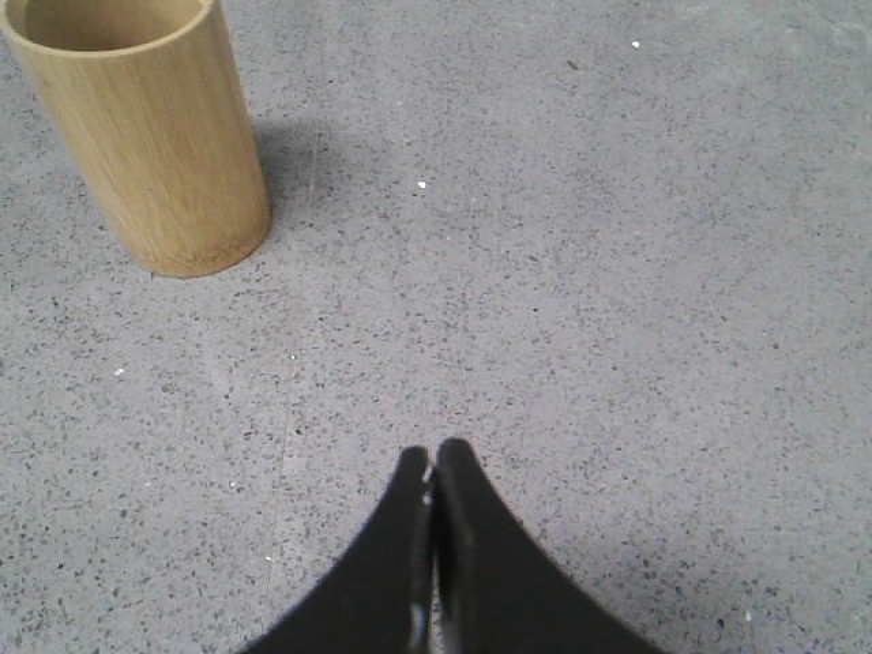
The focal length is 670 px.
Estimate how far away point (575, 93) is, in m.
0.439
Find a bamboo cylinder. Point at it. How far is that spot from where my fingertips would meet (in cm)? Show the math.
Where the fingertips would meet: pixel (448, 495), depth: about 11.7 cm
Bamboo cylinder: pixel (134, 78), depth: about 23.8 cm
Forward = object depth - fingertip depth = 23.8 - 11.7 = 12.1 cm
Right of the fingertips: about -10.8 cm
Down from the fingertips: about -11.4 cm
Distance = sqrt(forward^2 + right^2 + down^2) = sqrt(12.1^2 + (-10.8)^2 + (-11.4)^2) = 19.8 cm
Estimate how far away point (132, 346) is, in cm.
31.8
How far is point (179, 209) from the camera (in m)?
0.295
